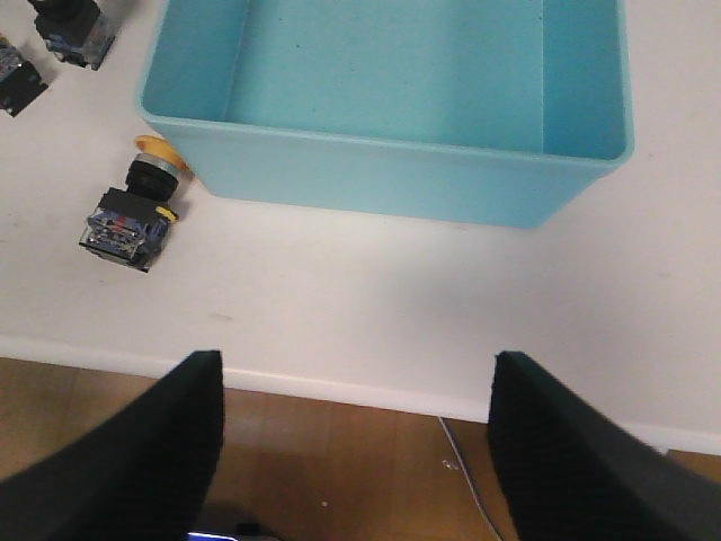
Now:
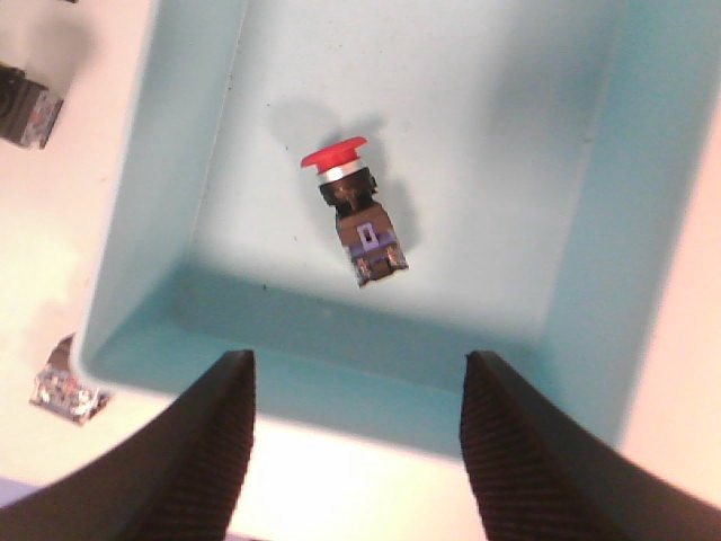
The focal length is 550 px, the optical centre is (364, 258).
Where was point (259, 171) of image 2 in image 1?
[278, 62]
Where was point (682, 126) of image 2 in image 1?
out of view
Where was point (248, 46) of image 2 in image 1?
out of view
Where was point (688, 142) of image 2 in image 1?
out of view
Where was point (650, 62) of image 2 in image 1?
out of view
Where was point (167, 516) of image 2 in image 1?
on the gripper
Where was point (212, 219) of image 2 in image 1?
[241, 100]
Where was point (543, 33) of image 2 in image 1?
out of view
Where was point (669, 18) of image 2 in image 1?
out of view
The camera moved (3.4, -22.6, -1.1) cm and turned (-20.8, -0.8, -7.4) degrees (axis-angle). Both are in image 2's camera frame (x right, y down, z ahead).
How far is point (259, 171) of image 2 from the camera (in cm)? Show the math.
Match in image 1: (278, 62)
Lens distortion: small
With the camera's turn undone = (278, 62) rotated by (20.8, 0.8, 7.4) degrees = (313, -222)
Parallax in y = -222 - 171 = -393 px
Pixels from centre = -222 - 258 = -480 px
Depth = (focal length · move down - pixels from centre · move ahead) / parallax = (550 · (-22.6) - (-480) · (-1.1)) / (-393) = (-12430 - 528) / (-393) = -12958 / (-393) = 33.0 cm
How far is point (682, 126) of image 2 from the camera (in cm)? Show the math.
Match in image 1: out of view, so can't triangulate
Depth ≈ 24.4 cm
